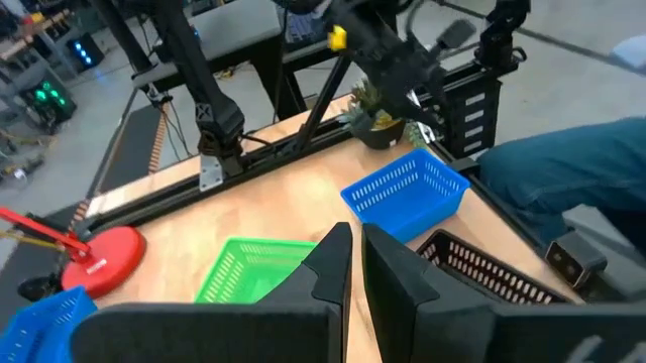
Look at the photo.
Please report the left/right offset of the black basket at [465, 262] from the gripper.

15.9 cm to the right

Which side would I find the green basket at [256, 262] on relative to my fingers, left or right?

left

What's the fingertip-to-target distance if the target is the blue basket at [405, 198]?

approximately 43.3 cm

For the hand to aim right at the black basket at [465, 262], up or down according to its camera?

down

